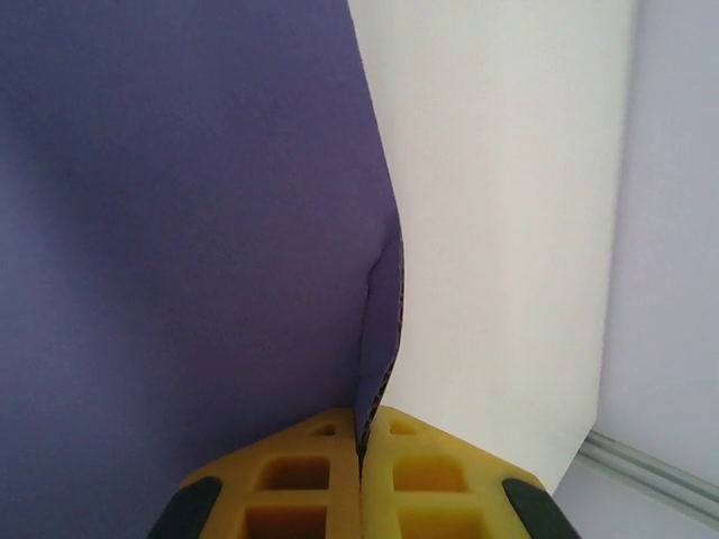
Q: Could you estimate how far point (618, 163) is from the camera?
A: Roughly 410 millimeters from the viewpoint.
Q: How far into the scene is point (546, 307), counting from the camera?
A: Close to 356 millimeters.
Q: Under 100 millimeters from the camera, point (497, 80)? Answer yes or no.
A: no
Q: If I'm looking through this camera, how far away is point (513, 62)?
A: Point (513, 62) sits about 234 millimeters away.
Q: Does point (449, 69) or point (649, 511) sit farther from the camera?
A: The farther one is point (649, 511).
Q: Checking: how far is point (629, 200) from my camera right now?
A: About 435 millimeters.
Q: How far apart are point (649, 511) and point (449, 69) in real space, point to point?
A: ~633 millimeters
